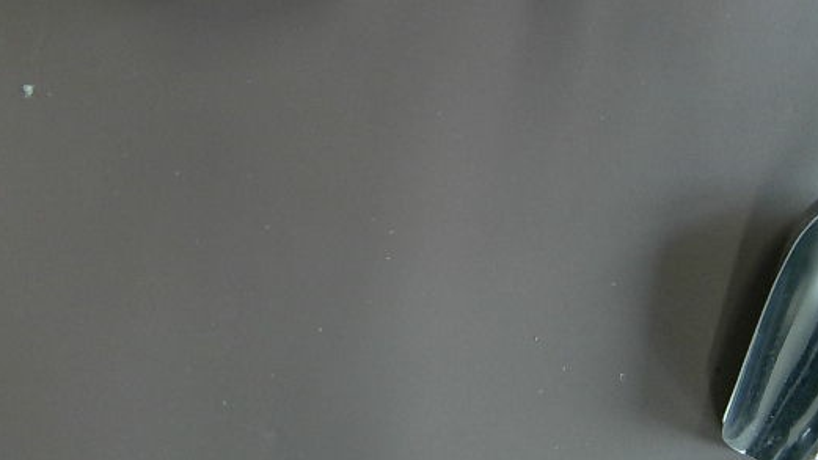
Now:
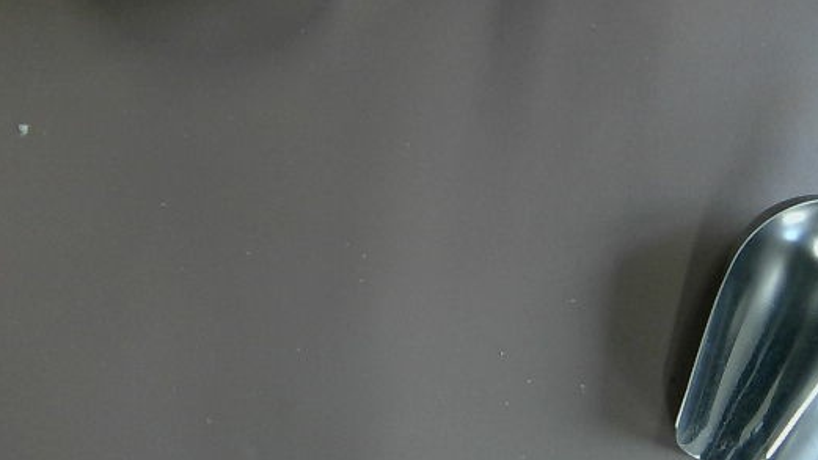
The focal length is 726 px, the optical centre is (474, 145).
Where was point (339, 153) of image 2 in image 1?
[366, 121]
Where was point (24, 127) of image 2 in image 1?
[28, 88]
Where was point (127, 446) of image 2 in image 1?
[139, 428]
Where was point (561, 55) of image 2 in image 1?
[607, 20]
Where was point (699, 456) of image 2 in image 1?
[745, 451]
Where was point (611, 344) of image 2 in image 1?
[653, 332]
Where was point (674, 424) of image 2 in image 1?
[720, 418]
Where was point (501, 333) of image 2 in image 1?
[536, 317]
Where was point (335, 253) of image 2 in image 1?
[360, 229]
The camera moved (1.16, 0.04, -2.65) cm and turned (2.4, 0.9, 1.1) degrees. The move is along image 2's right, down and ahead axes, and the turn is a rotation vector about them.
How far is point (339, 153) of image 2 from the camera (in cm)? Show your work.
Same point in image 1: (366, 121)
Lens distortion: small
Without the rotation = (366, 121) rotated by (-2.4, -0.9, -1.1) degrees = (354, 154)
Parallax in x = 354 - 339 = 15 px
Pixels from centre = 354 - 474 = -120 px
Depth = (focal length * move right - pixels from centre * move ahead) / parallax = (726 * 1.16 - (-120) * (-2.65)) / 15 = (842.16 - 318) / 15 = 524.16 / 15 = 34.9 cm
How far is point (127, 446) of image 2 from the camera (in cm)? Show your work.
Same point in image 1: (139, 428)
Lens distortion: small
Without the rotation = (139, 428) rotated by (-2.4, -0.9, -1.1) degrees = (125, 473)
Parallax in y = 473 - 446 = 27 px
Pixels from centre = 473 - 145 = 328 px
Depth = (focal length * move down - pixels from centre * move ahead) / parallax = (726 * 0.04 - 328 * (-2.65)) / 27 = (29.04 - (-869.2)) / 27 = 898.24 / 27 = 33.3 cm
